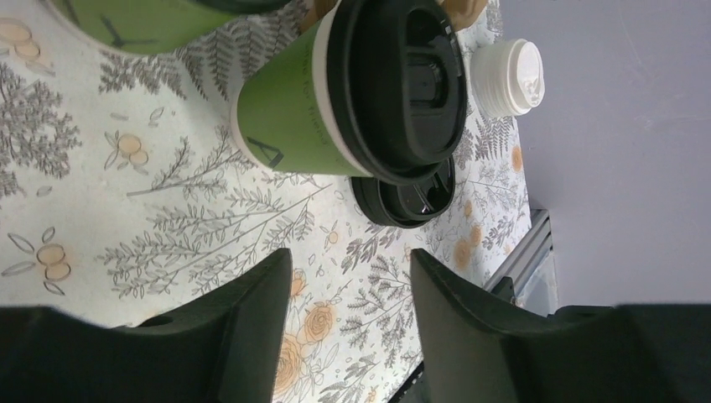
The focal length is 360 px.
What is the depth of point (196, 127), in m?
0.206
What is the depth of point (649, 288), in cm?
60.1
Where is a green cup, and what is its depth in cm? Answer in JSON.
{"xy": [349, 109], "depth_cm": 13.7}
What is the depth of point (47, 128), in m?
0.159
